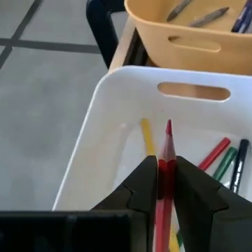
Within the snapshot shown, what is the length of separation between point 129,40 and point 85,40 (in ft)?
4.728

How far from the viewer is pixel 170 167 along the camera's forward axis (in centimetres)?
9.3

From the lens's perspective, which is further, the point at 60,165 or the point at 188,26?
the point at 60,165

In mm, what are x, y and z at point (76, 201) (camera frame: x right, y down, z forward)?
(-35, 54, 166)

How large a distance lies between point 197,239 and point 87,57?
155.4cm

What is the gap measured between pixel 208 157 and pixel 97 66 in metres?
1.347

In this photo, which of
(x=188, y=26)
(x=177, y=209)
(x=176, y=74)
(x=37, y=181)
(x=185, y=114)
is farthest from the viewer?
(x=37, y=181)

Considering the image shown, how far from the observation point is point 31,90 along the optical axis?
151.0 cm

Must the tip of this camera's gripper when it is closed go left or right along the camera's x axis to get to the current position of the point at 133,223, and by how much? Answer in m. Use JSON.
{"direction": "left", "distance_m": 0.019}

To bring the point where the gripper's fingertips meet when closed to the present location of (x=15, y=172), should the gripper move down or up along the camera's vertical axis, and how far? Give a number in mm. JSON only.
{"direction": "down", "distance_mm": 231}

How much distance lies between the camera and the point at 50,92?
1463 mm

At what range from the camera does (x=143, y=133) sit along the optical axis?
233 millimetres

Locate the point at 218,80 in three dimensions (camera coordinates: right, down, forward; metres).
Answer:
(0.068, -0.034, 0.161)

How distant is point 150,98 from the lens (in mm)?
205

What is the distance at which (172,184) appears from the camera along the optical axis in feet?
0.301

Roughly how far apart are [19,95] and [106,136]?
58.56 inches

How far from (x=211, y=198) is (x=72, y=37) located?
1748mm

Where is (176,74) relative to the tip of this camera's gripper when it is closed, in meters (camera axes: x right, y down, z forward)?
(0.018, -0.059, 0.061)

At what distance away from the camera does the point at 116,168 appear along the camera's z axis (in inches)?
8.87

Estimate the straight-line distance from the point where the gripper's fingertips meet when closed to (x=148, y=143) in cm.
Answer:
11.9

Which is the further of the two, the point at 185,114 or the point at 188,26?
the point at 188,26

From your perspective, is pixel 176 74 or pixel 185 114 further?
pixel 185 114

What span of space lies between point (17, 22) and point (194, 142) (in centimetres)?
205.7

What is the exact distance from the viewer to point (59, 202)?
14.6 centimetres

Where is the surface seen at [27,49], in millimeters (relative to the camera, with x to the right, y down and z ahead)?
(-698, -543, 1689)

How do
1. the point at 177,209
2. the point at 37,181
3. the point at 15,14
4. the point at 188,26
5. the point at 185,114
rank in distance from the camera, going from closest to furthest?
the point at 177,209 → the point at 185,114 → the point at 188,26 → the point at 37,181 → the point at 15,14

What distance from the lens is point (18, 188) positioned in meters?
1.228
